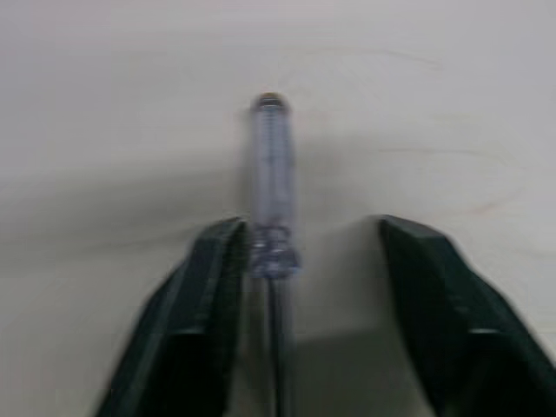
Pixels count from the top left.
The actual distance between point (294, 349) and point (162, 287) is close to 3.7 centimetres.
The distance from the camera to point (406, 172) is 11.3 centimetres.
The range from the camera to point (162, 287) is 6.7 centimetres.
